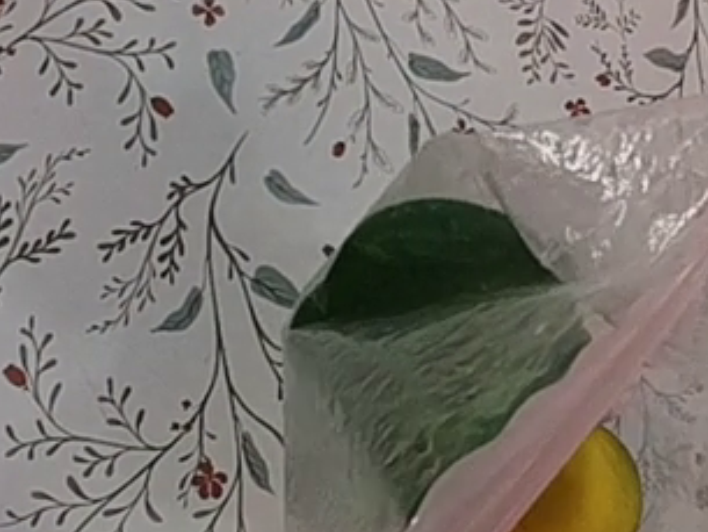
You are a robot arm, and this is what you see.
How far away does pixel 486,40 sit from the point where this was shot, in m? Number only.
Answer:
0.410
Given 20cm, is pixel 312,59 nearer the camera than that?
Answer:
No
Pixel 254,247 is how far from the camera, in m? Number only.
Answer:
0.345
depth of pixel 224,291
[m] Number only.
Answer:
0.337
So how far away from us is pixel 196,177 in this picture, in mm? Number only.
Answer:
340
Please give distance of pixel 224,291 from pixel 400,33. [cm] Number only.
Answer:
16.1
